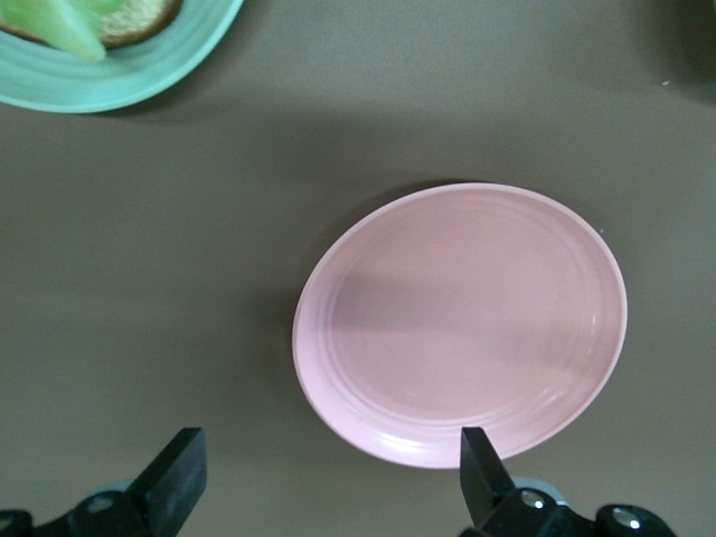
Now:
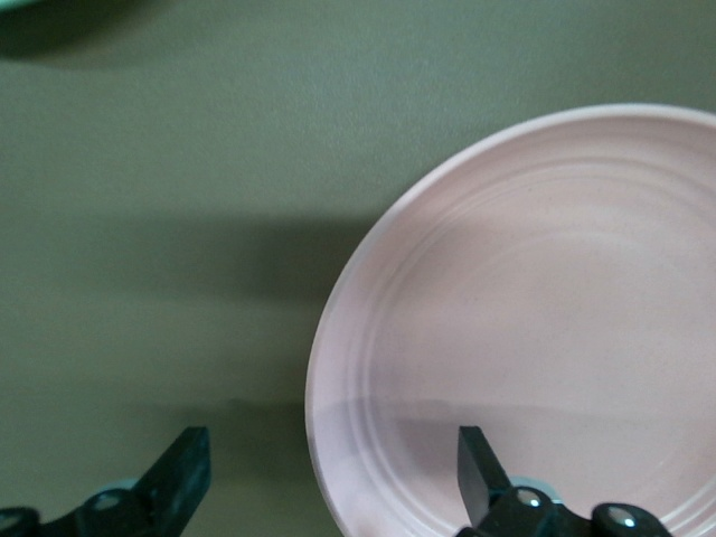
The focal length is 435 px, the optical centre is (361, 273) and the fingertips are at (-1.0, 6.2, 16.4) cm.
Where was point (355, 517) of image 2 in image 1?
[322, 402]
